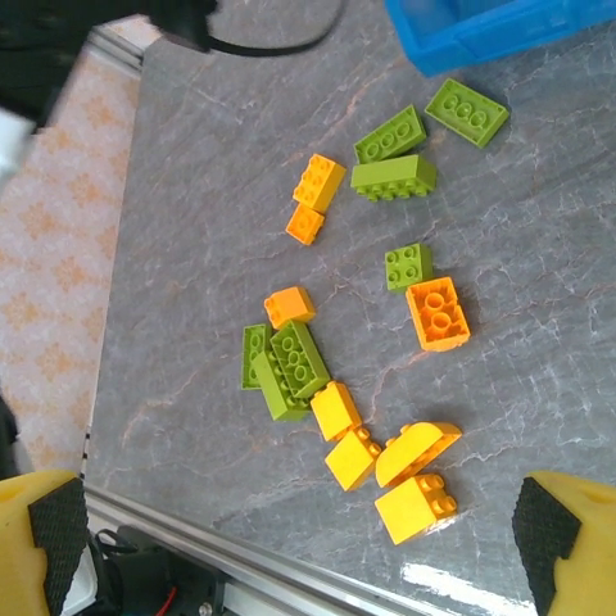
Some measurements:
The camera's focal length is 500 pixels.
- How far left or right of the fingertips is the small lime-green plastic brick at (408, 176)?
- 86 millimeters to the right.
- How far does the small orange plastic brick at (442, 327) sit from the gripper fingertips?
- 286 millimeters.
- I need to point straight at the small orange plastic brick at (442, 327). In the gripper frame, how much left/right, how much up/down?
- 103 millimeters to the right, then 100 millimeters down.
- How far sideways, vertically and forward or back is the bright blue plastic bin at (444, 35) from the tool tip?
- 107 millimeters to the right, then 90 millimeters up, then 344 millimeters forward.
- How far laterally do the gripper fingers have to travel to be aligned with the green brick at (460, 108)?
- 127 millimeters to the right.
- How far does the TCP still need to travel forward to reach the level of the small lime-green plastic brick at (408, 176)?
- 327 millimeters.
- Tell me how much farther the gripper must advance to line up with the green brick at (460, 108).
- 353 millimeters.
